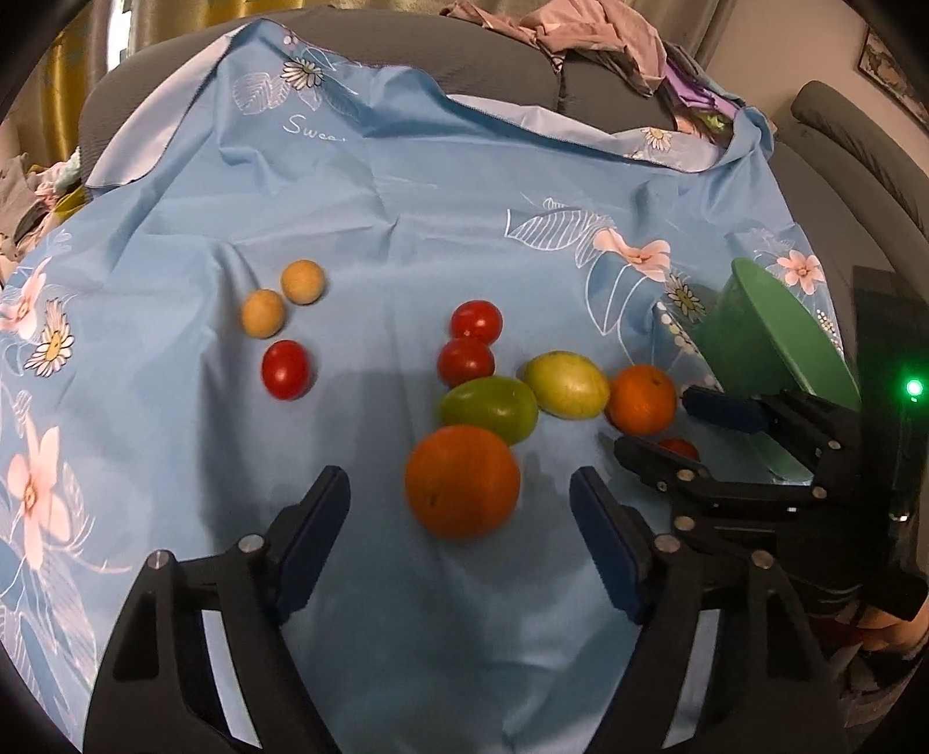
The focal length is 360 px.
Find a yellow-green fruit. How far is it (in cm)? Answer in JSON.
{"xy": [566, 384], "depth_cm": 17.1}
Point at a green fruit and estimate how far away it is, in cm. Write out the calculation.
Location: (488, 409)
Endpoints: (447, 392), (538, 420)
Apparent size = sqrt((538 - 447)^2 + (420 - 392)^2) = 95 px
Physical size: about 4.3 cm
Depth = focal length * physical size / apparent size = 360 * 4.3 / 95 = 16.3 cm
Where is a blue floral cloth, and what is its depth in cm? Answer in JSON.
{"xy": [406, 220], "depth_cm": 21.5}
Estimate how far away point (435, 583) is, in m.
0.129
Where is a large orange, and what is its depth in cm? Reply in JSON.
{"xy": [461, 481], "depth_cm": 11.9}
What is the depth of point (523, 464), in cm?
17.0
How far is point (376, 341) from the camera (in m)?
0.193
